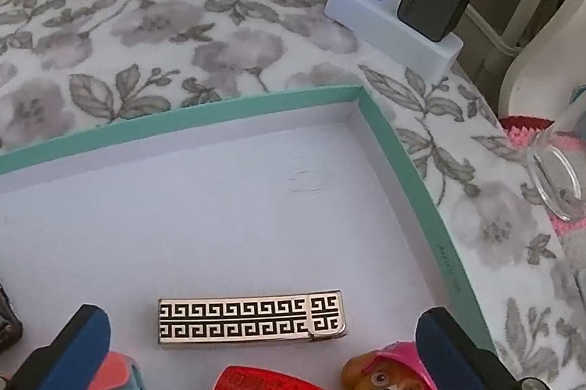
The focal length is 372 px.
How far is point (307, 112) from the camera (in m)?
0.215
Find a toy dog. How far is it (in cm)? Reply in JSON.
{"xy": [364, 382], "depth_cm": 13.3}
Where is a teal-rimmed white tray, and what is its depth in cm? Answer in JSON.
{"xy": [157, 128], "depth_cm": 19.2}
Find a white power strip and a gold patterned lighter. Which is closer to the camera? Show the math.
White power strip: pixel (392, 29), depth ~ 25.9 cm
Gold patterned lighter: pixel (251, 317), depth ~ 15.3 cm
Comparison: 15.3 < 25.9
Answer: gold patterned lighter
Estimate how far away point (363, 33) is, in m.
0.280
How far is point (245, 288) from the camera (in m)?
0.175
